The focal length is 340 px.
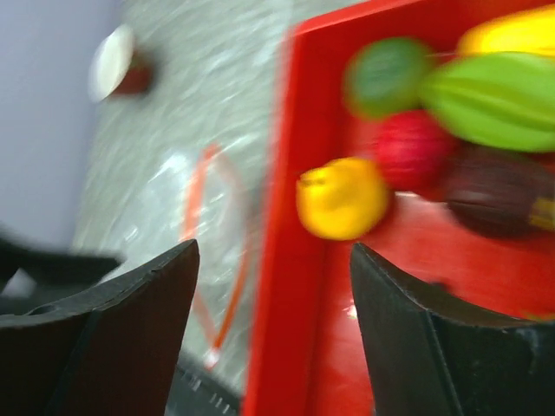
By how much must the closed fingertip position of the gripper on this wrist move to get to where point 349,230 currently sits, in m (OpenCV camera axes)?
(0.061, 0.002, 0.145)

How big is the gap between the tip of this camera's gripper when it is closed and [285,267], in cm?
17.4

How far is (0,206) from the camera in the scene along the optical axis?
0.656 meters

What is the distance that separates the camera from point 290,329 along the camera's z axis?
12.87 inches

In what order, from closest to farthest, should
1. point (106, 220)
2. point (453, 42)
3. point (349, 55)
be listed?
point (453, 42)
point (349, 55)
point (106, 220)

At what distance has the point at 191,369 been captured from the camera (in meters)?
0.468

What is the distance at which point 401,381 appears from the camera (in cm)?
8.4

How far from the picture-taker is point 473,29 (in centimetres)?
26.9

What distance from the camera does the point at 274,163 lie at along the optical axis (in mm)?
316

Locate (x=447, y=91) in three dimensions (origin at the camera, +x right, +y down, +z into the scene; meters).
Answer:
(0.123, -0.087, 0.255)

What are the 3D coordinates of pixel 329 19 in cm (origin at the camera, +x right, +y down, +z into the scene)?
(4.0, -16.4, 29.6)

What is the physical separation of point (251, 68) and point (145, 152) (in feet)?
0.852

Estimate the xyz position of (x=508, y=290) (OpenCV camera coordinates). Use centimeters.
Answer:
(17.0, 6.4, 25.6)

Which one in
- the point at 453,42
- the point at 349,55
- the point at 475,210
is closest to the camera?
the point at 475,210

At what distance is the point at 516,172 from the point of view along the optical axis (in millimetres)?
214

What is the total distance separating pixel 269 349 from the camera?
0.308m

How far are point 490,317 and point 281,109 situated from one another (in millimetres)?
274

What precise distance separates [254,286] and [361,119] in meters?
0.229

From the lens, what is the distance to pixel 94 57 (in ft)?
2.385

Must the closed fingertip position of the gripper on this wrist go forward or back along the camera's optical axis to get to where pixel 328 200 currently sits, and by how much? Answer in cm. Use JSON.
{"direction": "forward", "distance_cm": 12.3}

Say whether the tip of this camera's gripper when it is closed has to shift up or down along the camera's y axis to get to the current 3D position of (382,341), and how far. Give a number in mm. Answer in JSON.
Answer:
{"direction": "down", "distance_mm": 21}

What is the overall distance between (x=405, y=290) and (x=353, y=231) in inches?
8.19

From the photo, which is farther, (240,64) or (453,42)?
(240,64)

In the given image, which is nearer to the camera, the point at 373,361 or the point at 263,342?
the point at 373,361

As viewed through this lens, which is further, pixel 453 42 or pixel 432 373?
pixel 453 42

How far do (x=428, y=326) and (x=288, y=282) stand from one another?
26.2 centimetres

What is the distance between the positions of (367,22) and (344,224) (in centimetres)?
16.9
